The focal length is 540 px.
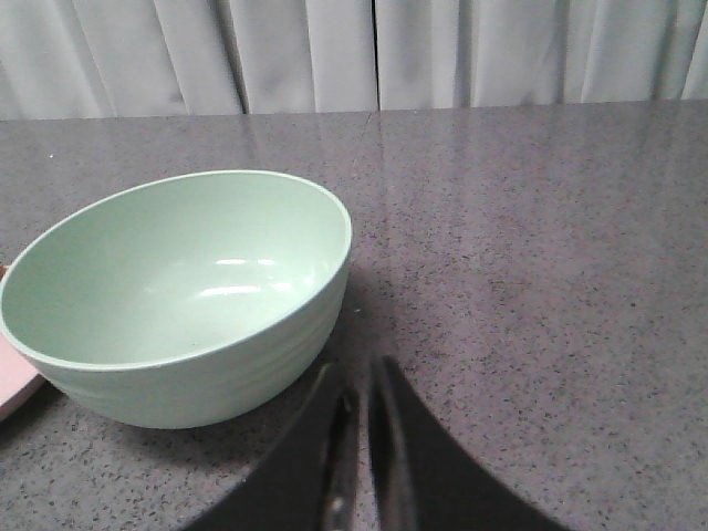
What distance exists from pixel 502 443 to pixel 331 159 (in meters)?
0.414

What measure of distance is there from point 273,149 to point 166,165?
0.131 m

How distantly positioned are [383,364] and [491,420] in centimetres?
23.0

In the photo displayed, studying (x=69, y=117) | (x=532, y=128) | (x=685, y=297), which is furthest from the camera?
(x=69, y=117)

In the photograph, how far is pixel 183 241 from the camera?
1.328 ft

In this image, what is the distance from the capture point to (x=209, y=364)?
0.805 feet

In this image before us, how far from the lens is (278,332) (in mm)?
257

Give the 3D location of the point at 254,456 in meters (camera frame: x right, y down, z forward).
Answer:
(-0.054, 0.115, 0.309)

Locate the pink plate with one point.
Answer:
[12,382]

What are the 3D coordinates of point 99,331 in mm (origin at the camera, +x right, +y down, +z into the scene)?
(-164, 51, 357)

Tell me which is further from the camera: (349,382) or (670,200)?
(670,200)

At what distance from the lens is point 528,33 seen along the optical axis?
0.680 meters

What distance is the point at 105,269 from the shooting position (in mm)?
373

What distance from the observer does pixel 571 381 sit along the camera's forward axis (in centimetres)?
33.5

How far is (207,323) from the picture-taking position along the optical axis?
0.389m

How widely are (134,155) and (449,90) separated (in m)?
0.422

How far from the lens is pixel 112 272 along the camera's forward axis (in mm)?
376

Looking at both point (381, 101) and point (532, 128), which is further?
point (381, 101)
